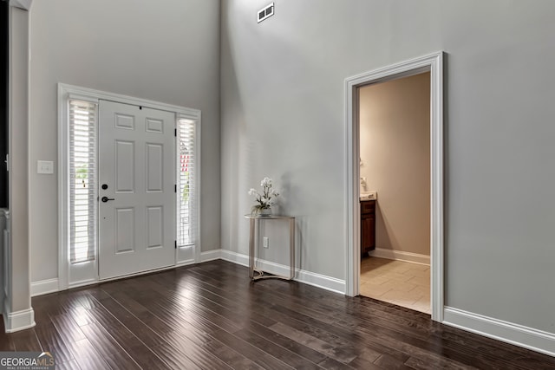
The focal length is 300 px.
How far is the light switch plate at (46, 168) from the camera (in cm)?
321.1
